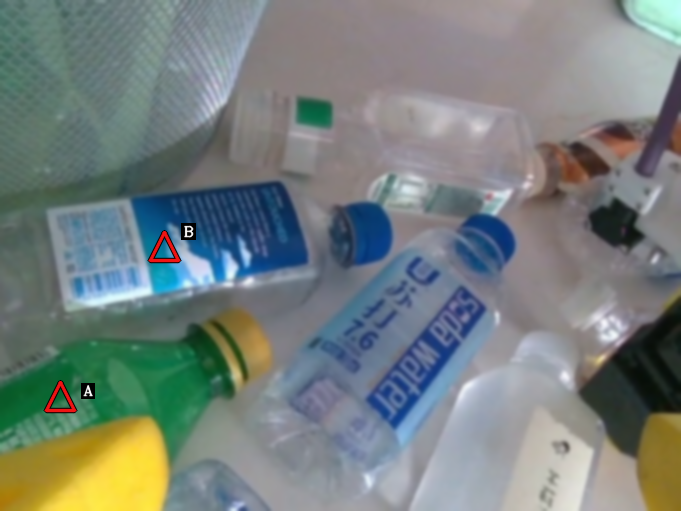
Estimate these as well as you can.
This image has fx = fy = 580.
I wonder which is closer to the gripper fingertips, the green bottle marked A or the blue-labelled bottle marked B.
The green bottle
